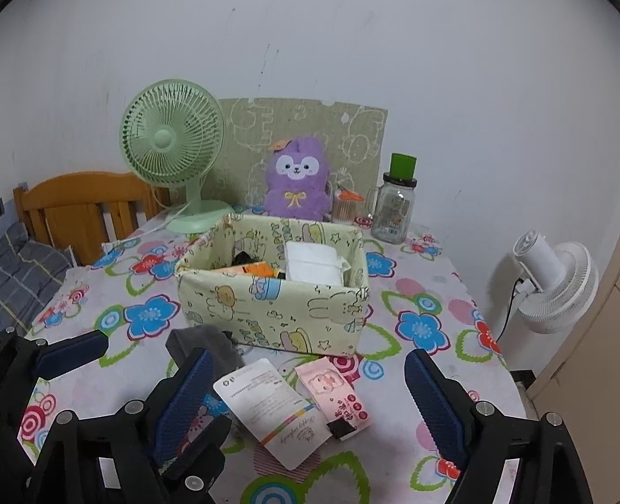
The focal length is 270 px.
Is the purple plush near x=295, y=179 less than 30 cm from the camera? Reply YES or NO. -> NO
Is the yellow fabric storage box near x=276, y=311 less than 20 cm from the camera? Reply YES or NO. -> NO
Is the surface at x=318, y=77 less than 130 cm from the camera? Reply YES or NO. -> YES
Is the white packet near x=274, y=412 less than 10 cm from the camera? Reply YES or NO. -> NO
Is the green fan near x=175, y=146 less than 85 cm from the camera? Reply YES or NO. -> YES
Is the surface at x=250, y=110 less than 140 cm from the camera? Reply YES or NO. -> YES
